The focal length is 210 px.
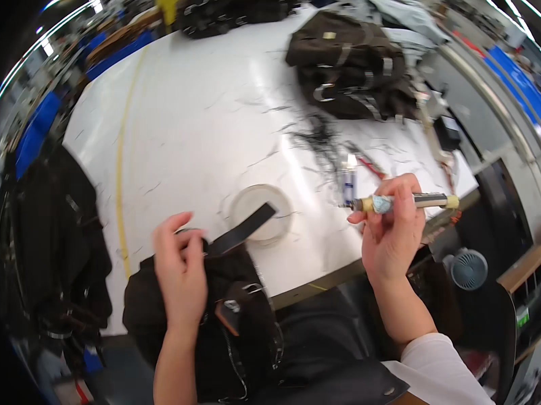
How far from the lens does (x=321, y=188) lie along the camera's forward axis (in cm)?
34.4

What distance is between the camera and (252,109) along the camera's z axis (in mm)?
405

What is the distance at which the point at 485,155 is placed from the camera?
1.190 feet

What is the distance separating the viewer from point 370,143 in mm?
363

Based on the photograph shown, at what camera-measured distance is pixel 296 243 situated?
31.7cm

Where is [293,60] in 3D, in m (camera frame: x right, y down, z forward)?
(0.037, -0.283, 0.344)

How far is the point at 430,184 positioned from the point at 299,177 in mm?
270

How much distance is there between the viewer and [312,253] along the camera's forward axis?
311 mm

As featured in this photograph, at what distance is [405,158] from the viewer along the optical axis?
0.348m

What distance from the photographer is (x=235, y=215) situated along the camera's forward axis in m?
0.298

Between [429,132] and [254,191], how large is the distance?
40.6cm

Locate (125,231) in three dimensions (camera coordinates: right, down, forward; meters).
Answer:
(-0.294, 0.058, 0.342)

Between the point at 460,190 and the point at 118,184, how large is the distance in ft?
2.464

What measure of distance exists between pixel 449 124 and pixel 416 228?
33.6cm

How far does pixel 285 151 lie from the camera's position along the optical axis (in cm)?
36.7

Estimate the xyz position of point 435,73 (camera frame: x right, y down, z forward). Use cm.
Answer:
(61.2, -50.7, 48.8)
